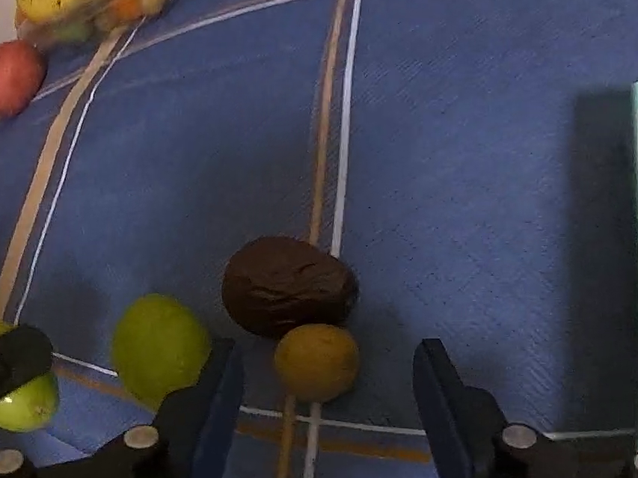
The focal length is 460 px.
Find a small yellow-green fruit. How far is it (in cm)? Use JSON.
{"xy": [316, 354], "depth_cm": 13.3}
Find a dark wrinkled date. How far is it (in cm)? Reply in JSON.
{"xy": [282, 284], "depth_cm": 14.1}
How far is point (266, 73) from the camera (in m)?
0.227
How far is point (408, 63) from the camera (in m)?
0.193
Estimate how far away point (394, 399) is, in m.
0.137
